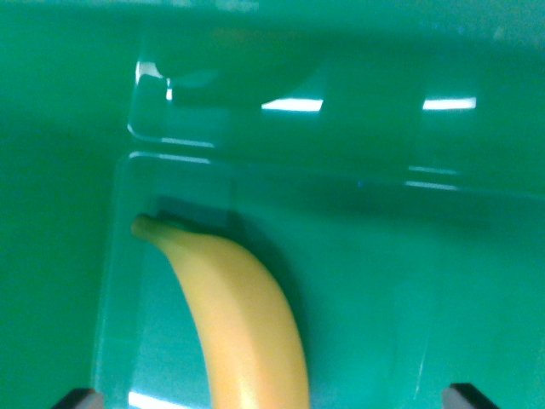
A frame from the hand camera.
viewer distance to the point at (x=438, y=175) ... 214 millimeters
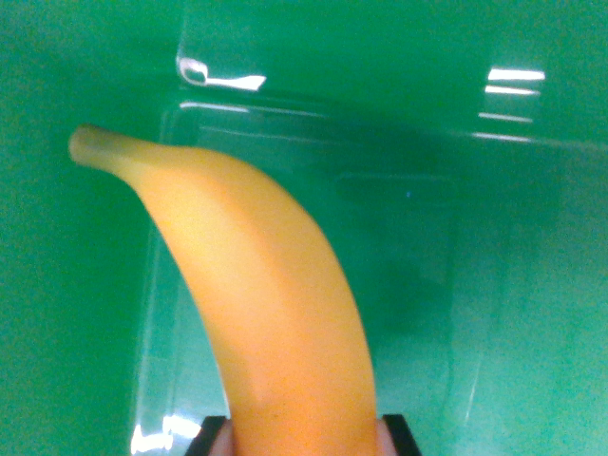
viewer distance to the point at (x=133, y=160) ... 138 millimeters
